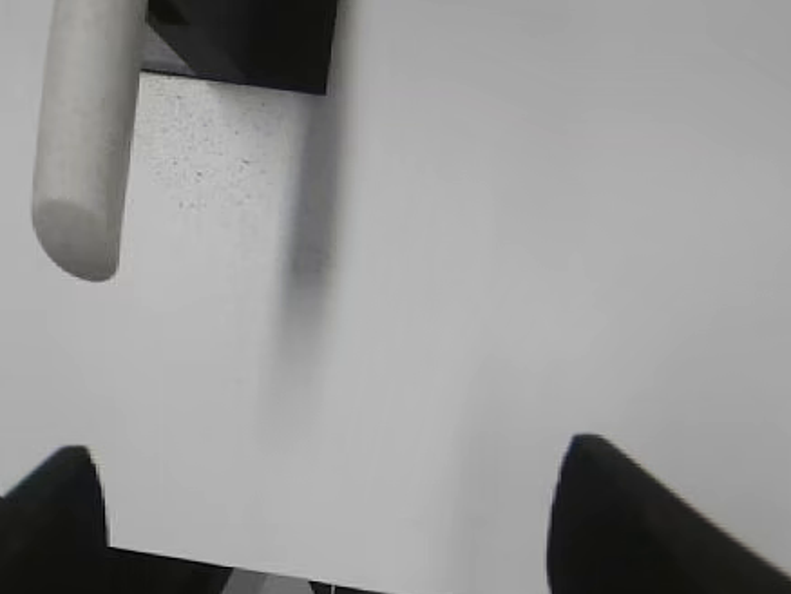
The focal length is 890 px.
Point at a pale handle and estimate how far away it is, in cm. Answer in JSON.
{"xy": [89, 96], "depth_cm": 19.5}
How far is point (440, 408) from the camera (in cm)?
34.2
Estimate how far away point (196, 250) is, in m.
0.346
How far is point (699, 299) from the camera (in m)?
0.332
